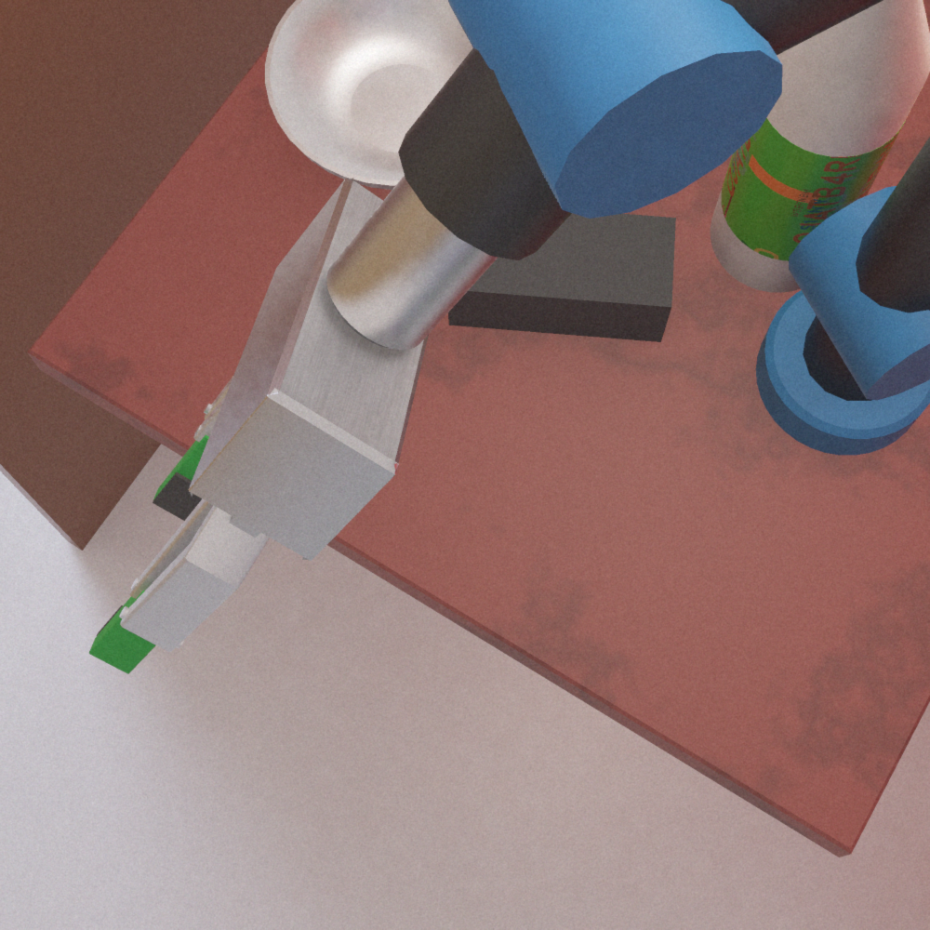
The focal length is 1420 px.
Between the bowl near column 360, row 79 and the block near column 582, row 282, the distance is 8.3 in.
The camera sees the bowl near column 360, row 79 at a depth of 34.8 in.
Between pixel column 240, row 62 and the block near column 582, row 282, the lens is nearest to the block near column 582, row 282.
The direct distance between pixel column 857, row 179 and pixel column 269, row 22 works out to 30.1 in.
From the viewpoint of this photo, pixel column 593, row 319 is 31.8 in away.
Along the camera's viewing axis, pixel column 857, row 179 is 28.5 in out.
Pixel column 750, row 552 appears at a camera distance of 31.0 in.
